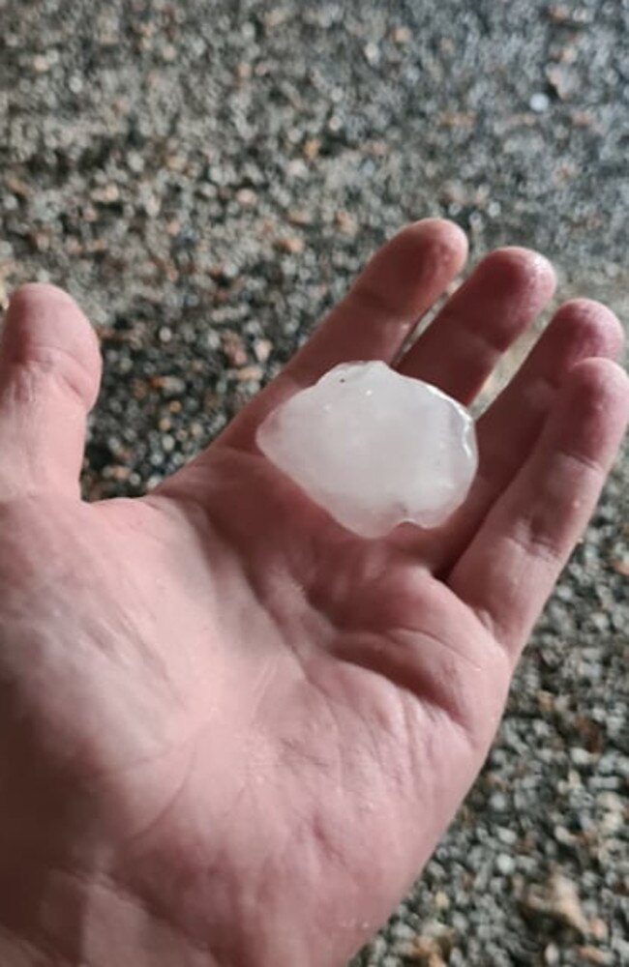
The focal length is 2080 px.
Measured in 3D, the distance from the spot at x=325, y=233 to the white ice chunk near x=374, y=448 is 0.116 metres.
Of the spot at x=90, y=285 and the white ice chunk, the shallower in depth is the white ice chunk.
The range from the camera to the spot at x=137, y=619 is 0.393 metres.
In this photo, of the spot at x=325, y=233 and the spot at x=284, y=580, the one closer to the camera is the spot at x=284, y=580.
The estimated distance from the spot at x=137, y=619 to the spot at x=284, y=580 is 0.036 metres.
